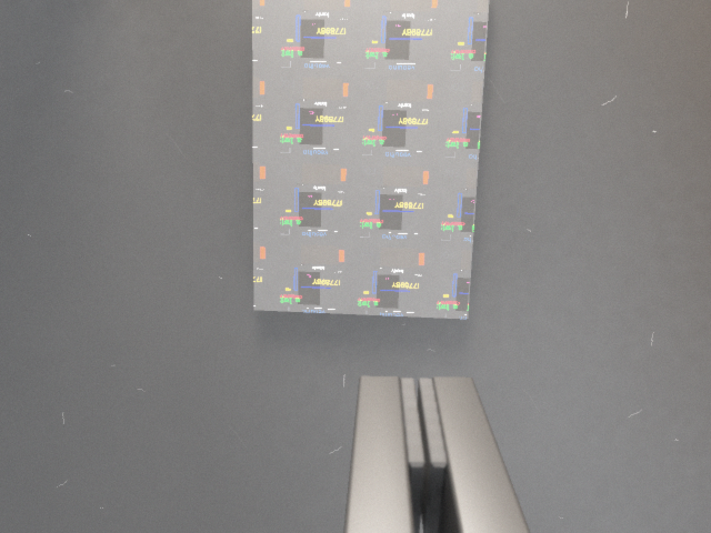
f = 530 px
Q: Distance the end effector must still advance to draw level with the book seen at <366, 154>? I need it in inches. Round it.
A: 10 inches
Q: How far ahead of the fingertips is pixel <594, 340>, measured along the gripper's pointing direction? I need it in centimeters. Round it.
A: 23 centimeters
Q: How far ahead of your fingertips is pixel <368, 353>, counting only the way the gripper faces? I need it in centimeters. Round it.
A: 23 centimeters
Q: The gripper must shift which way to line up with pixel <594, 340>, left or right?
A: Right
